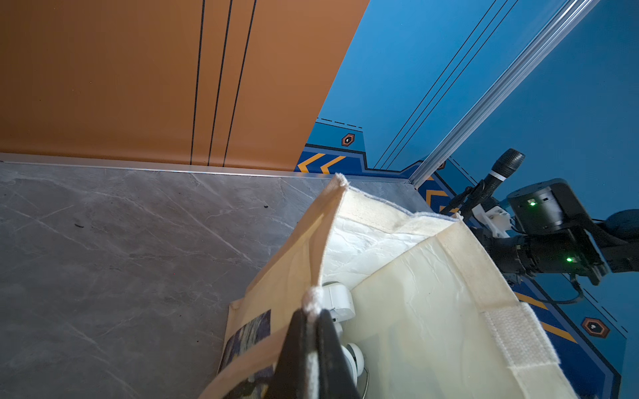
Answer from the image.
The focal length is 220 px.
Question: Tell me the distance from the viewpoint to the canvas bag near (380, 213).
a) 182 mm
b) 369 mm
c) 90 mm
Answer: a

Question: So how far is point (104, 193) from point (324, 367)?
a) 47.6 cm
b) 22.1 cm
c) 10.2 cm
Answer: a

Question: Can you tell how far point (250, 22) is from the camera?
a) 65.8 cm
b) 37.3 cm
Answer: b

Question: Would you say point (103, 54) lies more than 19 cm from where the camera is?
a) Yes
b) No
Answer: a

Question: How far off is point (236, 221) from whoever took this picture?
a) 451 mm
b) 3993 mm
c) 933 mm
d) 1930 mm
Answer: a

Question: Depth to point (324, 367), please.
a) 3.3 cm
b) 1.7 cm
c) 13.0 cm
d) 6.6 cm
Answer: d

